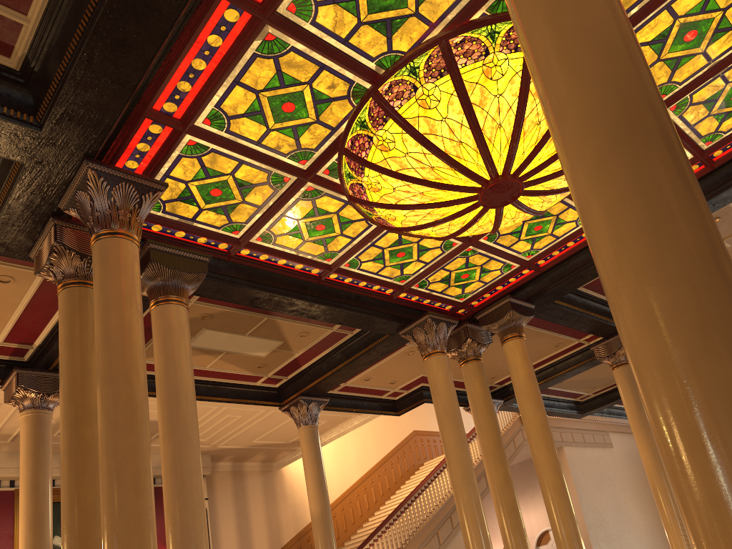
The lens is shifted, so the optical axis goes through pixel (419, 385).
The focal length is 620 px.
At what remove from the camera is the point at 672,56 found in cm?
561

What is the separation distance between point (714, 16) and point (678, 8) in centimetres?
40

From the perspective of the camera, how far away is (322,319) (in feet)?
27.4

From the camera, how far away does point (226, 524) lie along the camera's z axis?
14.8 metres

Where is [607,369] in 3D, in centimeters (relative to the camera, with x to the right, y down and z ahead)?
(449, -36, 1446)

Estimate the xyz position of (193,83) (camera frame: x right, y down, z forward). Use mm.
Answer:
(-1746, -2335, 4806)

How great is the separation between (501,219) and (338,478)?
12280 mm

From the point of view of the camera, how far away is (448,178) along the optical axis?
5.74 metres

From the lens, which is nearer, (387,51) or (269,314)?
(387,51)

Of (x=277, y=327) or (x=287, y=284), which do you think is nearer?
(x=287, y=284)

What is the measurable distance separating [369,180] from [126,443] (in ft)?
10.6

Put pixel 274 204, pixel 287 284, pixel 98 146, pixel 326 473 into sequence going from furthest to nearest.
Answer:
1. pixel 326 473
2. pixel 287 284
3. pixel 274 204
4. pixel 98 146

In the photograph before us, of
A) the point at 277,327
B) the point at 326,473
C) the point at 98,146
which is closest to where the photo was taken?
the point at 98,146

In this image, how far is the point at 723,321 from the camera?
63.2 inches

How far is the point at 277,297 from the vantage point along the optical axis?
7.54m

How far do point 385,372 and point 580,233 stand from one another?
15.3ft

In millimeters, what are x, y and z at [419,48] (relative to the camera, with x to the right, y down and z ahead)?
(-3, -2623, 4848)

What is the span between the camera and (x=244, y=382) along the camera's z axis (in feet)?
34.6

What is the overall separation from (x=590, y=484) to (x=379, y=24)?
17.3 metres

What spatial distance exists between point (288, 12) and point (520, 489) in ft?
58.1

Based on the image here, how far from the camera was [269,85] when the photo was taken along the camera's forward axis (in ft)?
16.3

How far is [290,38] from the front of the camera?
4.62 m
